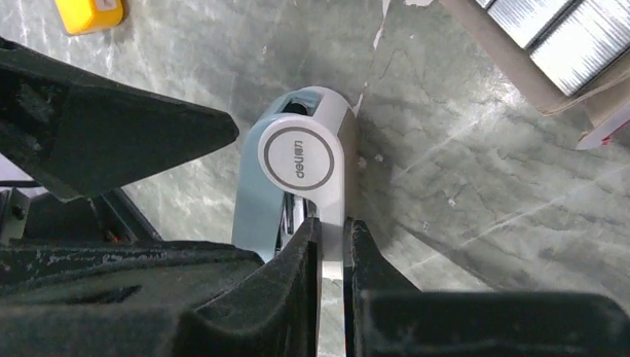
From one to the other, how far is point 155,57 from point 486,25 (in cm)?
19.3

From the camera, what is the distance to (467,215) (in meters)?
0.13

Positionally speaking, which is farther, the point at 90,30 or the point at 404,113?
the point at 90,30

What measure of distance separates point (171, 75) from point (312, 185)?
0.14 meters

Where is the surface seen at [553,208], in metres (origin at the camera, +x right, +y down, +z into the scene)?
(0.062, 0.008, 0.110)

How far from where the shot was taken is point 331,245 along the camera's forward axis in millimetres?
118

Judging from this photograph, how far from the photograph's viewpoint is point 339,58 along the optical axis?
0.14m

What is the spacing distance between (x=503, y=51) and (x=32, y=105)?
146 millimetres

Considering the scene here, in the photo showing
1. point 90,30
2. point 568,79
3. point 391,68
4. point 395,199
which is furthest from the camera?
point 90,30

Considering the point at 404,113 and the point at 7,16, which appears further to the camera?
the point at 7,16

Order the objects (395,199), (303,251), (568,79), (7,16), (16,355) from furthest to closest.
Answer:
(7,16)
(395,199)
(303,251)
(568,79)
(16,355)

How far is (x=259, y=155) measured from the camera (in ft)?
0.44

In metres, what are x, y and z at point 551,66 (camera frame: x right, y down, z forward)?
(0.051, -0.024, 0.091)

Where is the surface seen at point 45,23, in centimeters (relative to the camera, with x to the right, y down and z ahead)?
(-20.9, -12.1, 36.3)

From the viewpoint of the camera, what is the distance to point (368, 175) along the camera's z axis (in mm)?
156

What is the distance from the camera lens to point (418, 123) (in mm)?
132

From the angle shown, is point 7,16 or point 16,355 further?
point 7,16

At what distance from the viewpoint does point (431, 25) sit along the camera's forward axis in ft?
0.38

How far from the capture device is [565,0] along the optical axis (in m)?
0.08

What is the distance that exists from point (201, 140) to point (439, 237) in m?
0.10

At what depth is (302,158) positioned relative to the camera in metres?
0.13

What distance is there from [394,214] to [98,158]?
0.369 ft

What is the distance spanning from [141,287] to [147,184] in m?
0.23
